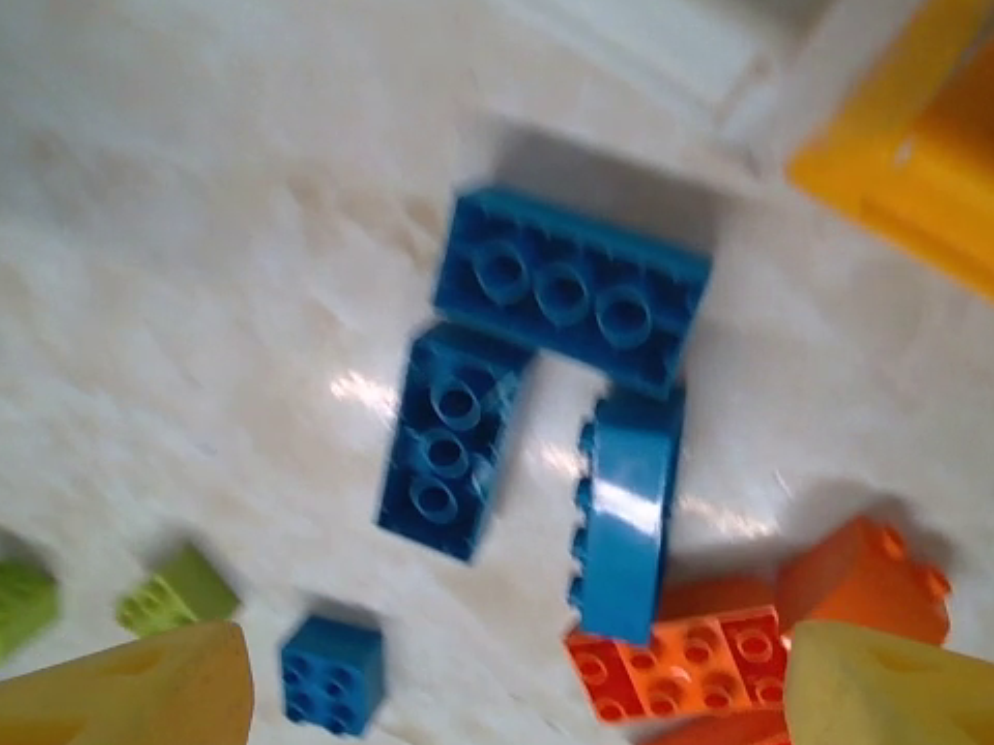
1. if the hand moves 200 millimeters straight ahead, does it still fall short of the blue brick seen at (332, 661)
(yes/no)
No
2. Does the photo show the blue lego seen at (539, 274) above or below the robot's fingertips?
In the photo, the blue lego seen at (539, 274) is above the robot's fingertips.
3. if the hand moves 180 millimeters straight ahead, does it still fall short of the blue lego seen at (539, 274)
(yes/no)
No
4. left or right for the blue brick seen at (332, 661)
My answer: left.
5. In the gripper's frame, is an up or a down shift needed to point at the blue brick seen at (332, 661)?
The gripper should go down.
